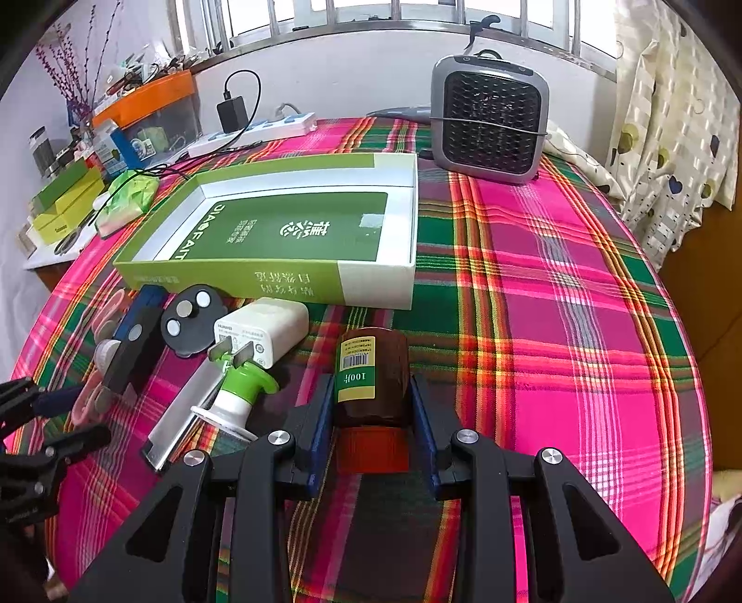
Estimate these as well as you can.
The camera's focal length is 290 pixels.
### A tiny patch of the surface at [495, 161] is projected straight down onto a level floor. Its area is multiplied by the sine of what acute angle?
3°

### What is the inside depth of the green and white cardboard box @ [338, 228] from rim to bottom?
3.2 centimetres

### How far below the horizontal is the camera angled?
50°

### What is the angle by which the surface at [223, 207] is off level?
1°

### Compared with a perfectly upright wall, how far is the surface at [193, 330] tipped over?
61°

